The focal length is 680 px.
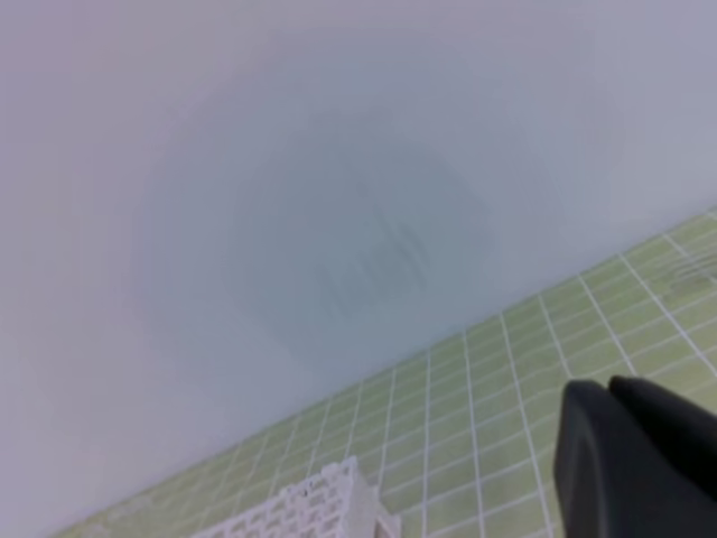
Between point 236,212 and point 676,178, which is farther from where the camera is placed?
point 236,212

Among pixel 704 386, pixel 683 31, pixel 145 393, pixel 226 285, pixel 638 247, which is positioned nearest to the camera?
pixel 704 386

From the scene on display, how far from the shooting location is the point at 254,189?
0.774 metres

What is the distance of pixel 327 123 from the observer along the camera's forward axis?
730mm

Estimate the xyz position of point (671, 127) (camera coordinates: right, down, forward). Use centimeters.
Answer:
(33.0, -16.3, 69.6)

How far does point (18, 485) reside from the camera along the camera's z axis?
1.005m

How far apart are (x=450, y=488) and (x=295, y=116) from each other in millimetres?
416

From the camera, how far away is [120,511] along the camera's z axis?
917mm

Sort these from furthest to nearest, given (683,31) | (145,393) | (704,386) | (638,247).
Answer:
(145,393)
(638,247)
(683,31)
(704,386)

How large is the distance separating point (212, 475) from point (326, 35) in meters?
0.534

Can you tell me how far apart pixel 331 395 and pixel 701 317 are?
0.445 meters

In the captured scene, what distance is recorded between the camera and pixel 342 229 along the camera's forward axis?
0.777 meters

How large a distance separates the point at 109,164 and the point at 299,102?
0.236m

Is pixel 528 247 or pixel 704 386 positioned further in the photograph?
pixel 528 247

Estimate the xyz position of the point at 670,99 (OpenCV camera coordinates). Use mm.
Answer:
(323, -188, 685)

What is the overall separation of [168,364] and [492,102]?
520 millimetres

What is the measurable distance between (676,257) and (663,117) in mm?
147

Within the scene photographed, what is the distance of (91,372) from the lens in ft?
3.010

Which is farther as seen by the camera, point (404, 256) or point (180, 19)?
point (404, 256)

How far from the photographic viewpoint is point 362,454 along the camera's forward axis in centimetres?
66.4

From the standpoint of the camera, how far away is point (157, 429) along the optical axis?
937 mm

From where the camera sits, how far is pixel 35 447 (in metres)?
0.975

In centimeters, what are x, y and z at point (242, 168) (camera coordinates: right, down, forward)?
(-11.6, -13.4, 76.5)
